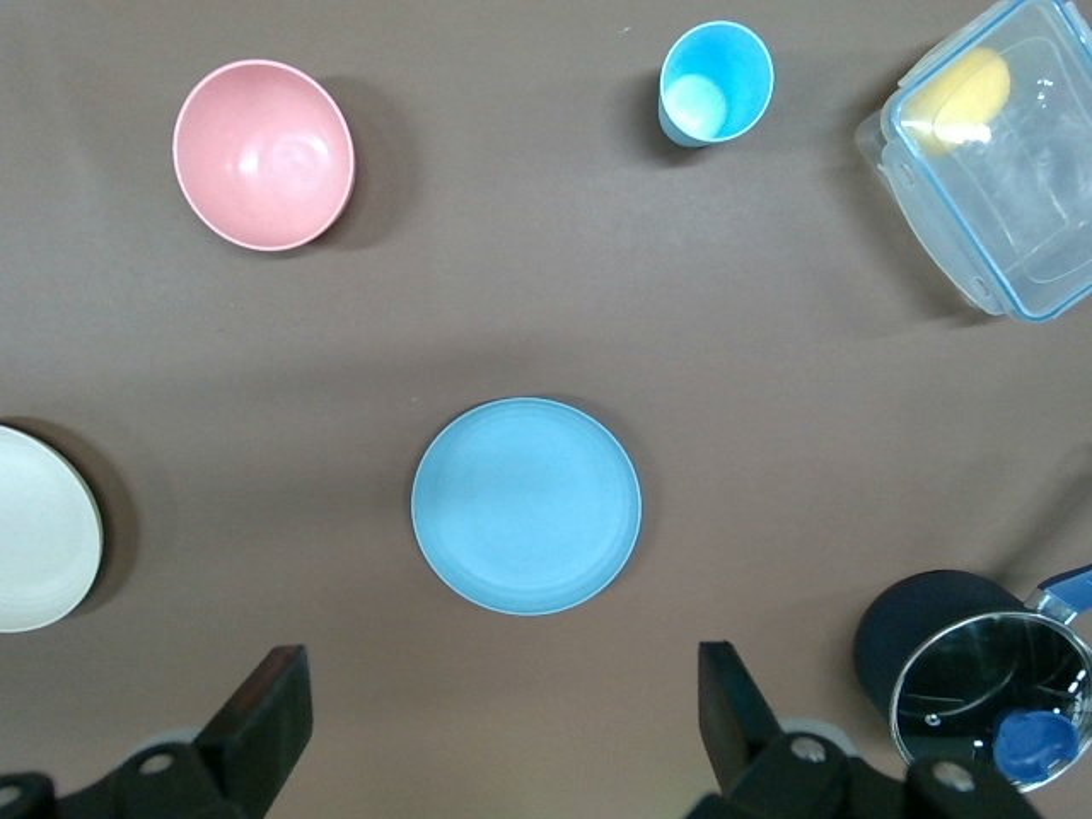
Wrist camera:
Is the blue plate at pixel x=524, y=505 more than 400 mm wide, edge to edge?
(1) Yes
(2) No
2
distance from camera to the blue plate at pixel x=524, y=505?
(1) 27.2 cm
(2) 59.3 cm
2
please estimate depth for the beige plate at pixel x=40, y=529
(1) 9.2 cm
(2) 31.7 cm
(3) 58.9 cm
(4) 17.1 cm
3
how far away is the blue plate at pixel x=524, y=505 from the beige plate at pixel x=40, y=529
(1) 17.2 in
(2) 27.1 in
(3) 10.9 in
1
